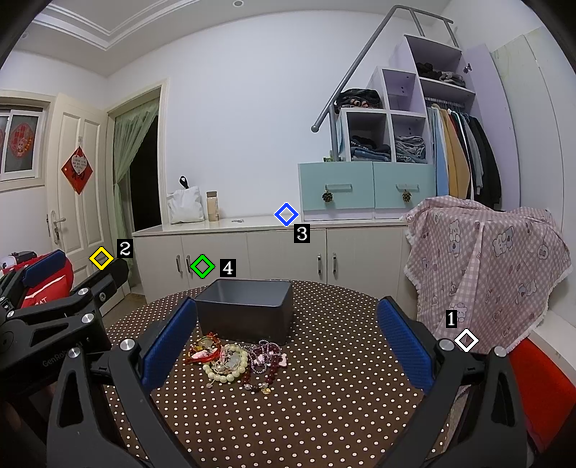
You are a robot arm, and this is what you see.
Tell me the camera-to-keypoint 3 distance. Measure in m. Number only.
1.445

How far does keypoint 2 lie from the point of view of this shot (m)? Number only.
1.556

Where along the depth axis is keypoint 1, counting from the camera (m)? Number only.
0.488

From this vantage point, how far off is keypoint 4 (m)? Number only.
1.100

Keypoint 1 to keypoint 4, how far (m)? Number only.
1.202

